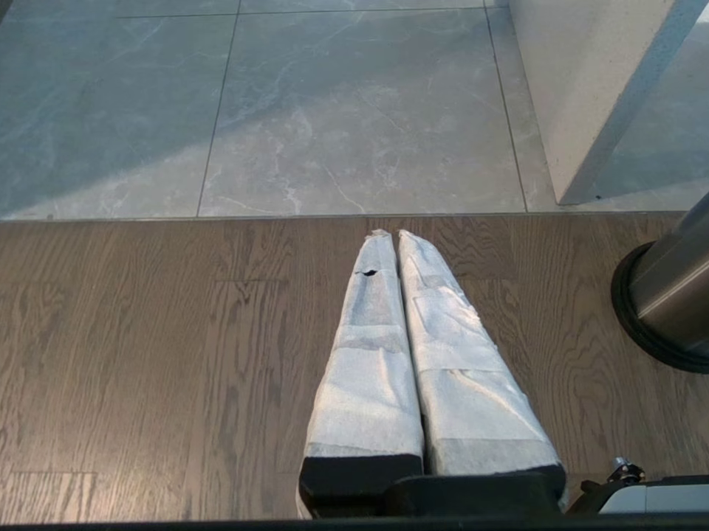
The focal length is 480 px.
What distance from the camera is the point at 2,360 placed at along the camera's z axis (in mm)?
757

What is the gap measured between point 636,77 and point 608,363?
41.2cm

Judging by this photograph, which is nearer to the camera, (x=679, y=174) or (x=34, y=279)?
(x=34, y=279)

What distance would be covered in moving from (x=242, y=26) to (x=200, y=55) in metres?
0.14

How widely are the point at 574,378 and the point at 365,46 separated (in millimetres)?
841

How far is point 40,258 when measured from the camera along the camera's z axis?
0.85 metres

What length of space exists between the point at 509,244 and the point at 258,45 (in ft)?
2.45

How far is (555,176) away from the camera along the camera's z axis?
88.9cm

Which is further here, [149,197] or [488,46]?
[488,46]

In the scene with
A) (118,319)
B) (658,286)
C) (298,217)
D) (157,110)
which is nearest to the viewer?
(658,286)

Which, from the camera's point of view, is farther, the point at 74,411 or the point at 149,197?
the point at 149,197

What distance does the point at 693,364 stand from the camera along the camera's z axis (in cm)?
71.5

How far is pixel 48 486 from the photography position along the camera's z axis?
2.183ft

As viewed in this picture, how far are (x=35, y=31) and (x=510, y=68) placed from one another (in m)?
1.14

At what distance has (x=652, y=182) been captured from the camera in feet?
2.96

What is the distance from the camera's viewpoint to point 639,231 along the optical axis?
0.85m

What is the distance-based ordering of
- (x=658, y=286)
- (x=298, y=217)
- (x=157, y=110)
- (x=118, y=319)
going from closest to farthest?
(x=658, y=286), (x=118, y=319), (x=298, y=217), (x=157, y=110)

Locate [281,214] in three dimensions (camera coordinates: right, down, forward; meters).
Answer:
(-0.137, -0.093, 0.887)

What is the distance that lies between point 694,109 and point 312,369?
0.94m

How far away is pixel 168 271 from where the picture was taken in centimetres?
83.1

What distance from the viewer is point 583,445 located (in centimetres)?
68.1

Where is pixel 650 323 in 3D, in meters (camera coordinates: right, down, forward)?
(0.448, 0.089, 0.730)

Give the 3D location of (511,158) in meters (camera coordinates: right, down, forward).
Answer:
(0.303, -0.208, 0.941)
